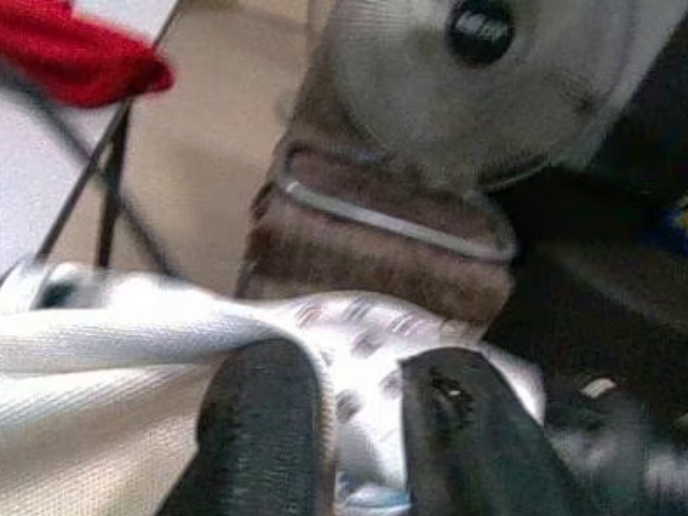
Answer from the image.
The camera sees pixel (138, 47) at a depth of 51.8 cm.
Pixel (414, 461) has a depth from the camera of 7.9 cm.
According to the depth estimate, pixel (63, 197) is 40.9 cm from the camera.
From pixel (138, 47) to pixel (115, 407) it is 47.1 cm.
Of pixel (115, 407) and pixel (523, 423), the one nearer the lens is pixel (523, 423).
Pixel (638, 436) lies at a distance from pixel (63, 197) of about 35.1 cm.
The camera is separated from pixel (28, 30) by 49.6 cm.
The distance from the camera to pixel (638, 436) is 15.1 cm.
